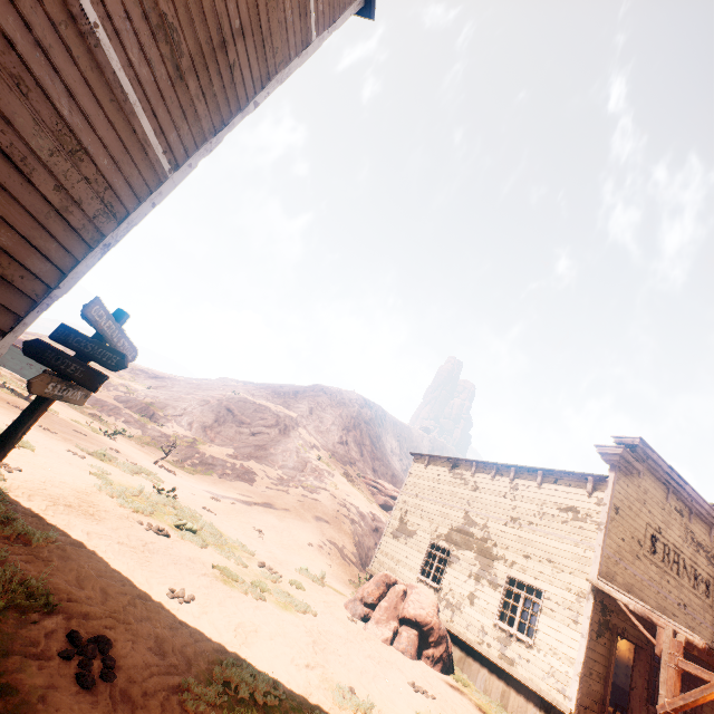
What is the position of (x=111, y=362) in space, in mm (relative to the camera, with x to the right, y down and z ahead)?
(-3284, 67, 4766)

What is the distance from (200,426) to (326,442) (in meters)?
17.4

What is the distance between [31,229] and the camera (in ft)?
11.9

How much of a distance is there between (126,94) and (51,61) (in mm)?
765

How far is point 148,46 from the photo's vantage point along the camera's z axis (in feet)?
12.9

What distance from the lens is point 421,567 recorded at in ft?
49.6

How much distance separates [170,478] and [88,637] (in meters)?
17.6

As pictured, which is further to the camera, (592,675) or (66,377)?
(592,675)

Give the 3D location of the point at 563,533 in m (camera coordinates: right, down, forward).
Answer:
(6.65, 5.68, 11.47)

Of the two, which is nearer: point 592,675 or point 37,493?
point 37,493

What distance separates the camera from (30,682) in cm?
296

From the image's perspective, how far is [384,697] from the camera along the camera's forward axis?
670 cm

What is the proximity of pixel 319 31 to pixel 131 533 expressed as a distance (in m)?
10.8

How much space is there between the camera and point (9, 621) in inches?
135

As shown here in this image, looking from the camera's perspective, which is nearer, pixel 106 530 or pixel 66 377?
pixel 66 377

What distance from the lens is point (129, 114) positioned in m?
4.04

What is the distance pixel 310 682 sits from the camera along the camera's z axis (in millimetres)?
5742

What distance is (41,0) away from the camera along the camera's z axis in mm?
2992

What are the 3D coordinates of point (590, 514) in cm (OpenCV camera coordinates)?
(732, 494, 1118)

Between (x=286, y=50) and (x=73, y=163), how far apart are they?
13.7ft

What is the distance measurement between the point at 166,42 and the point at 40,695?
6.48m

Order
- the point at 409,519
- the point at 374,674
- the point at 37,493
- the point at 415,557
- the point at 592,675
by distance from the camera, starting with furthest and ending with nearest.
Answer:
the point at 409,519
the point at 415,557
the point at 592,675
the point at 374,674
the point at 37,493

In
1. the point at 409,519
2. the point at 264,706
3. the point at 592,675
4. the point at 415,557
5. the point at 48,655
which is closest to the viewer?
the point at 48,655
